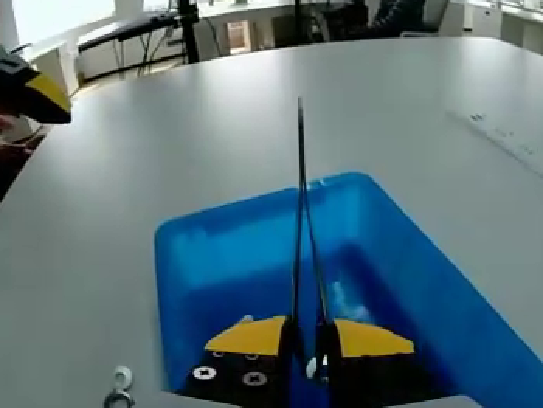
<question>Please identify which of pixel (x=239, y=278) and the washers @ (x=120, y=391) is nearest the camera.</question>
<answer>The washers @ (x=120, y=391).</answer>
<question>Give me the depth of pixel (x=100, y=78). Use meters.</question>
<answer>~3.778 meters.</answer>
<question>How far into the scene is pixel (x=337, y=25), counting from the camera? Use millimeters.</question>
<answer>~2038 millimeters.</answer>
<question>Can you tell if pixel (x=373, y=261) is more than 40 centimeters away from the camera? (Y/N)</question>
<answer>N.</answer>
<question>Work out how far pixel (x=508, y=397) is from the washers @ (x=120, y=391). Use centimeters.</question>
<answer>~18.2 centimeters.</answer>
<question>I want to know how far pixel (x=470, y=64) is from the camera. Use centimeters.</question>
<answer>~52.0 centimeters.</answer>
